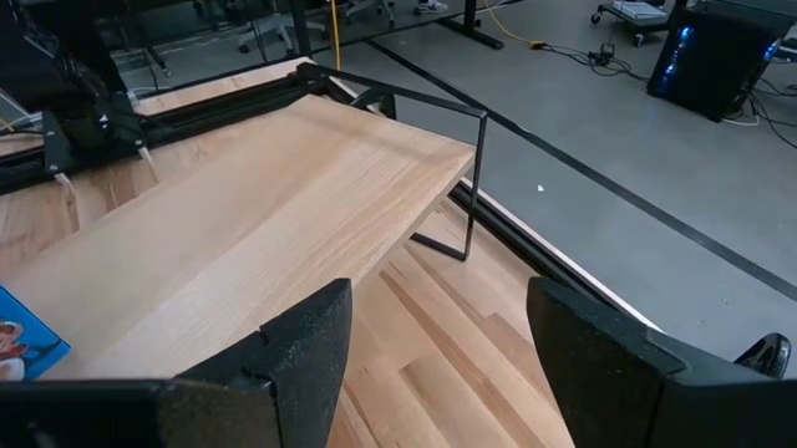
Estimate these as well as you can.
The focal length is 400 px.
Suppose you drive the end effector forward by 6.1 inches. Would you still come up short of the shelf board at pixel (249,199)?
Yes.
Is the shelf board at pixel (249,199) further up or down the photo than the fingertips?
Up.
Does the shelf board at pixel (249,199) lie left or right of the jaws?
Left.
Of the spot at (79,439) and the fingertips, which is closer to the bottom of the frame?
The spot at (79,439).
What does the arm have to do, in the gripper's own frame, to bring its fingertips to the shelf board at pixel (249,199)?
Left 5.2 inches, down 1.3 inches, forward 7.7 inches.
